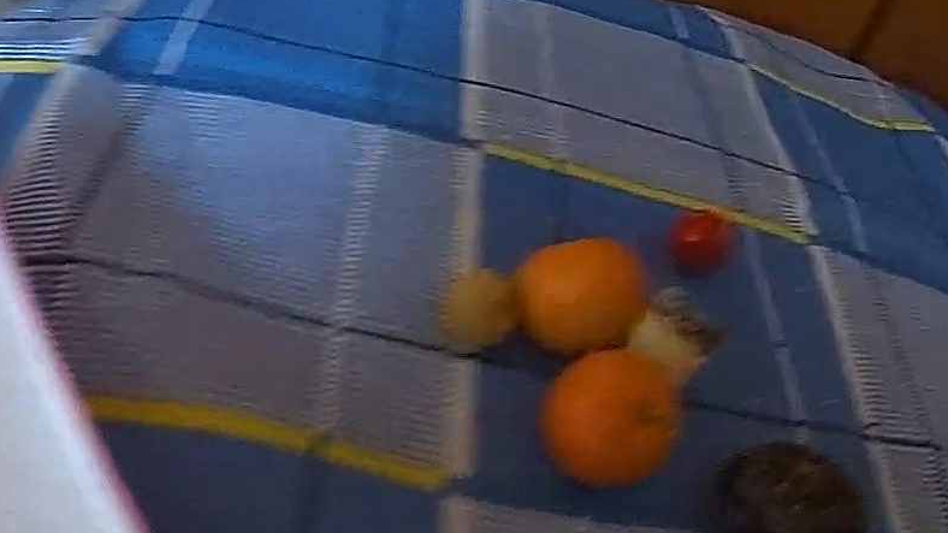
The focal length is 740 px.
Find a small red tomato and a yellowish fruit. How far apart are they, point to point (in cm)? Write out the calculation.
Small red tomato: at (699, 240), depth ≈ 26.8 cm
Yellowish fruit: at (478, 306), depth ≈ 22.6 cm
Difference across the image ≈ 10.1 cm
Depth difference = 26.8 - 22.6 = 4.2 cm
Straight-line distance = sqrt(difference across the image^2 + depth difference^2) = sqrt(10.1^2 + 4.2^2) = 10.9 cm
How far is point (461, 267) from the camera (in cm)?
25.8
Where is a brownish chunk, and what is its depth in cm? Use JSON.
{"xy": [676, 333], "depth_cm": 21.8}
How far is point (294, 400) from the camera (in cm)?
21.2
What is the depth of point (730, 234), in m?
0.299
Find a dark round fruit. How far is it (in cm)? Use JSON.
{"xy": [791, 501], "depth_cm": 19.2}
